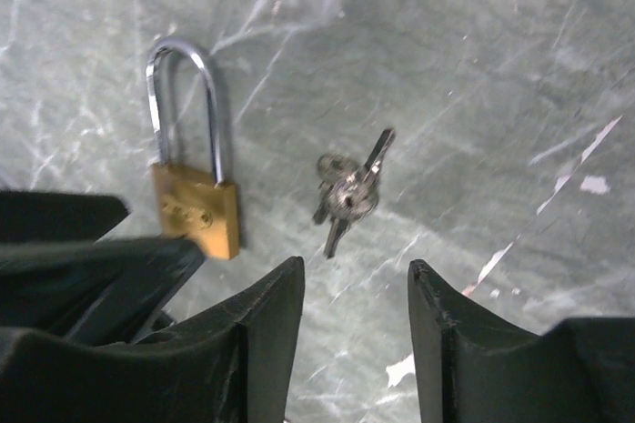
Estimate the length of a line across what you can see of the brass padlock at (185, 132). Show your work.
True size ≈ 11.7 cm
Endpoints: (170, 36), (206, 255)
Size in the image = √((206 - 170)² + (255 - 36)²) = 222 px
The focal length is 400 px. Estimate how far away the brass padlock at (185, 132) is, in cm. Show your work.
Distance = focal length · true size / size in the image = 400 · 11.7 / 222 = 21.1 cm
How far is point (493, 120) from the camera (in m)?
0.144
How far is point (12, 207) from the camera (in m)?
0.180
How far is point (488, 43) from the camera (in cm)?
13.6
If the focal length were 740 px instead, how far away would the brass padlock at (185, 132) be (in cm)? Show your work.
Distance = focal length · true size / size in the image = 740 · 11.7 / 222 = 39.0 cm
